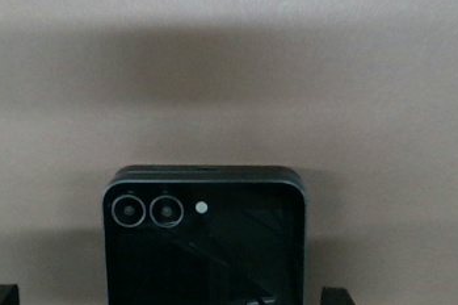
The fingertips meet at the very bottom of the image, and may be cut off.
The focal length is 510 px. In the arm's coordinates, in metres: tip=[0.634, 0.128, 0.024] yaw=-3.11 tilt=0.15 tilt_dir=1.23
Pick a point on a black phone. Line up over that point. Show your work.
Black phone: pixel (204, 275)
Going straight down, the gripper lands at: (175, 278)
Gap right in the image: about 0.010 m
Gap up in the image: about 0.002 m
Image right, in the arm's axes = (cos(yaw), sin(yaw)) = (cos(-3.11), sin(-3.11)) = (-1.000, -0.032)
Image up, in the arm's axes = (-sin(yaw), cos(yaw)) = (0.032, -1.000)
Move = gap right * image right + gap up * image up = 0.010 * (-1.000, -0.032) + 0.002 * (0.032, -1.000) = (-0.010, -0.002) m
Target = tip + move = (0.634, 0.128) + (-0.010, -0.002) = (0.624, 0.126) m
Length of the move = sqrt((-0.010)^2 + (-0.002)^2) = 0.010 m
Lined up before the move (within 0.02 m)? 0.010 < 0.02, so yes
